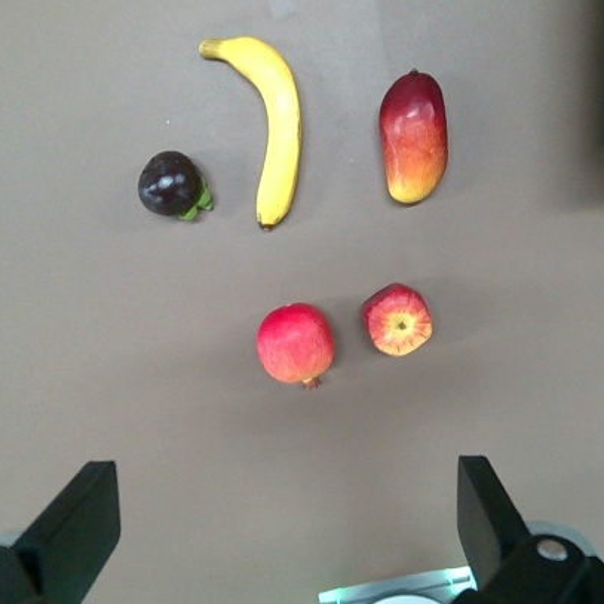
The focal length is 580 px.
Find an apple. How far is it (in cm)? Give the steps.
Position in the image: (398, 318)
Edges: (382, 288), (412, 349)
Size in pixels = sqrt((412 - 382)^2 + (349 - 288)^2) = 68 px
Actual size: about 6.5 cm
Depth = focal length * actual size / size in pixels = 580 * 6.5 / 68 = 55.4 cm
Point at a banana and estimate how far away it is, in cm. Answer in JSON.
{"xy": [261, 66], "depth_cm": 54.3}
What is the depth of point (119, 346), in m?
0.610
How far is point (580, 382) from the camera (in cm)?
62.0
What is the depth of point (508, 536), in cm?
11.4
